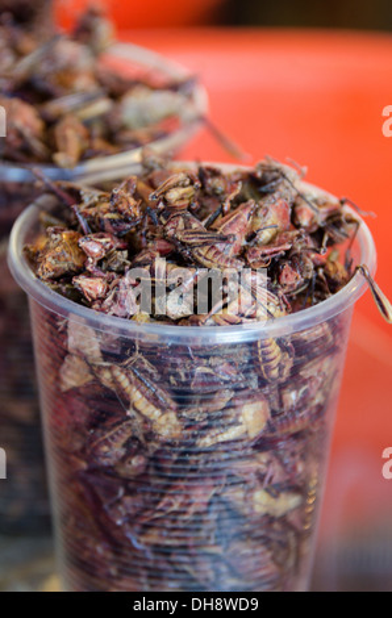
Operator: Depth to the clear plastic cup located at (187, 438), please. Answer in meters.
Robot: 0.237
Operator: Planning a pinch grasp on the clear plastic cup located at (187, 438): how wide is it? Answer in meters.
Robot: 0.066
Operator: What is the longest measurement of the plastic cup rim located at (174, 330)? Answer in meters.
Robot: 0.070
